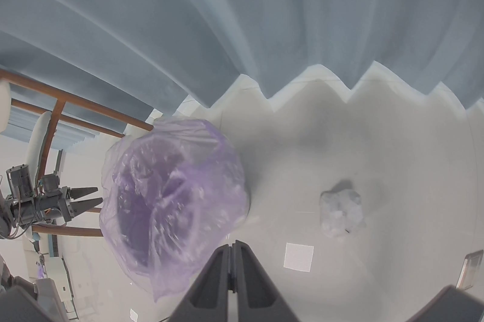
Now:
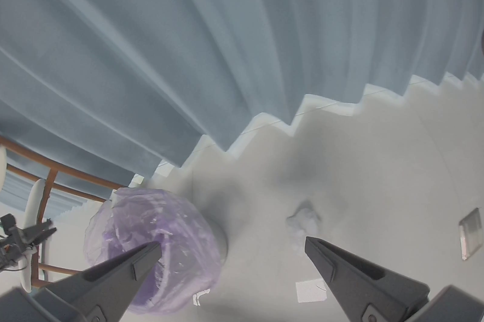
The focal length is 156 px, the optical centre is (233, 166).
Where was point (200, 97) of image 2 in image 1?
[260, 25]
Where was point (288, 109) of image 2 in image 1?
[357, 72]
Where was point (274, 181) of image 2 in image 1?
[317, 147]
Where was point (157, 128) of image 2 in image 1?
[190, 56]
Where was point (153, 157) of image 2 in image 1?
[179, 91]
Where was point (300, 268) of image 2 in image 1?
[320, 245]
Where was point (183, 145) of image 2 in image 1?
[218, 82]
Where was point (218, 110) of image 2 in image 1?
[275, 47]
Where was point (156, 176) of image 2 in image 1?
[177, 115]
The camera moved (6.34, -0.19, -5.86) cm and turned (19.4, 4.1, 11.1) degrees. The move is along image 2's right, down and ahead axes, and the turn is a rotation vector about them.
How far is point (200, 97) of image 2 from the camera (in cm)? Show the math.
Same point in image 1: (260, 25)
Lens distortion: too large to triangulate
Depth by eye ≈ 32.9 cm
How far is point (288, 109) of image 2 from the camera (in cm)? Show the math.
Same point in image 1: (357, 72)
Lens distortion: too large to triangulate
Depth by eye ≈ 38.1 cm
